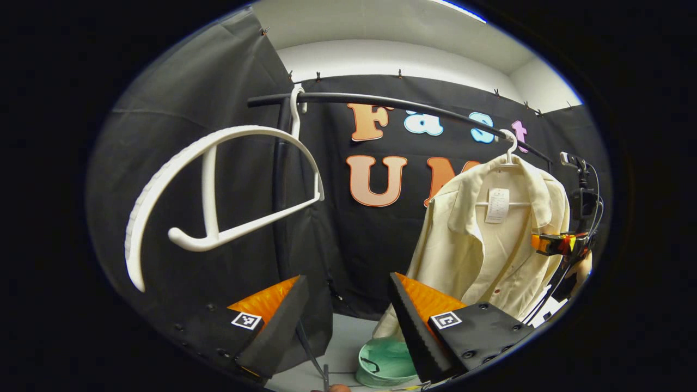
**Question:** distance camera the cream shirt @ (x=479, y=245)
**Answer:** 282mm

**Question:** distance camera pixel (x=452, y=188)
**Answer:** 346mm

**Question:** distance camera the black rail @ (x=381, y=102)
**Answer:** 229mm

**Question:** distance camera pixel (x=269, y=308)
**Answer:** 78mm

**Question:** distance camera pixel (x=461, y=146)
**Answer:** 832mm

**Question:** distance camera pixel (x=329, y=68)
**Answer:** 959mm

